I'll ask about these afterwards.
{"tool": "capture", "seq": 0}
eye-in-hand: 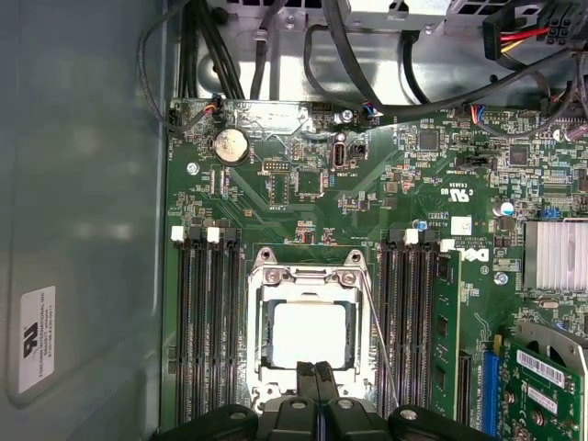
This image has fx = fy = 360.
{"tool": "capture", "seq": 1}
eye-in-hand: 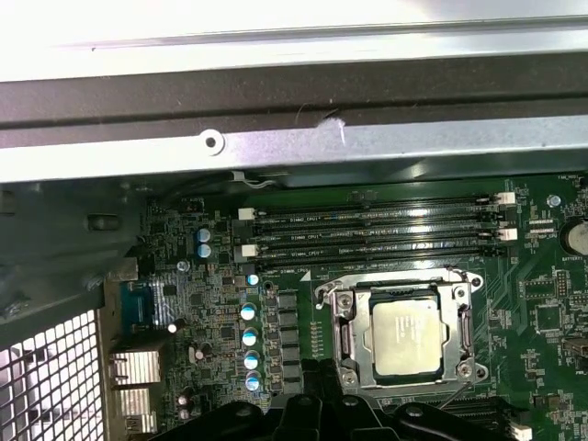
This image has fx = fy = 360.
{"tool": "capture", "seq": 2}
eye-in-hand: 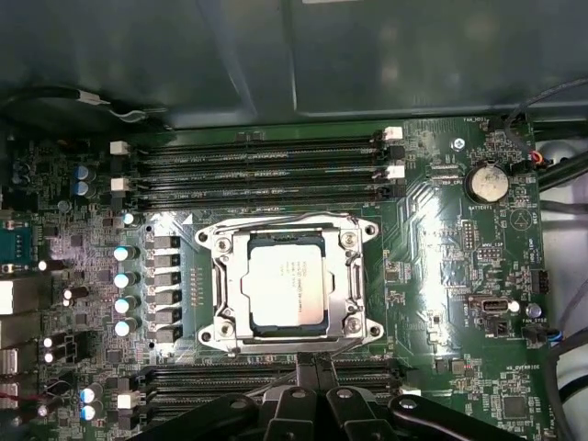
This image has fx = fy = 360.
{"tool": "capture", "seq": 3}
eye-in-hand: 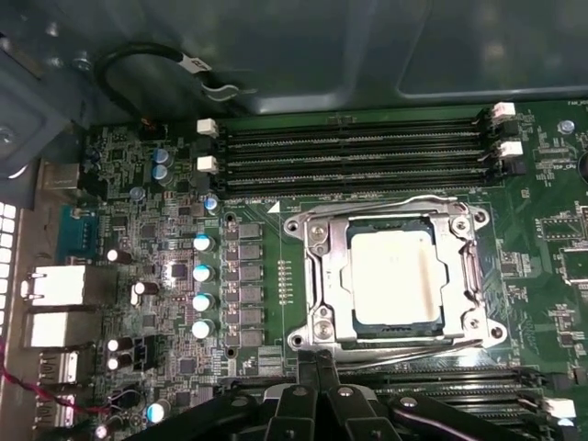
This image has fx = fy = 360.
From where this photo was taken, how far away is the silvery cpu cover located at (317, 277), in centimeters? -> 17.4 cm
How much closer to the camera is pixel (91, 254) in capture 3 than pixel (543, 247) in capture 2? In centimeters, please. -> 3.0 cm
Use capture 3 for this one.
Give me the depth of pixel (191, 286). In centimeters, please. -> 18.0 cm
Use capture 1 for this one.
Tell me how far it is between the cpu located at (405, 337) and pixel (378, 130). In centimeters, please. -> 17.2 cm
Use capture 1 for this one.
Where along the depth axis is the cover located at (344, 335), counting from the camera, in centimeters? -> 21.4 cm
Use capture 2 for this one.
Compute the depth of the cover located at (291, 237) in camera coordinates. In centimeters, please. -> 20.1 cm
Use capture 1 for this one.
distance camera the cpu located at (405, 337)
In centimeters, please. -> 21.1 cm
